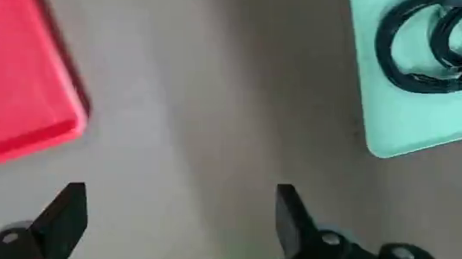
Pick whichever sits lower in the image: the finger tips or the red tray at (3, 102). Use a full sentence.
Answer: In the image, the finger tips appear lower than the red tray at (3, 102).
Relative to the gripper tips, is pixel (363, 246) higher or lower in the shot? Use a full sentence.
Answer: In the shot, pixel (363, 246) appears lower than the gripper tips.
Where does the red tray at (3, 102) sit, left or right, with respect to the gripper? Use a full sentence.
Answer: The red tray at (3, 102) is positioned to the gripper's left.
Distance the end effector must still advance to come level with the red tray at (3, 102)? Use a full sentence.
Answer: Along where the gripper points, the separation between its tips and the red tray at (3, 102) is 32.7 cm.
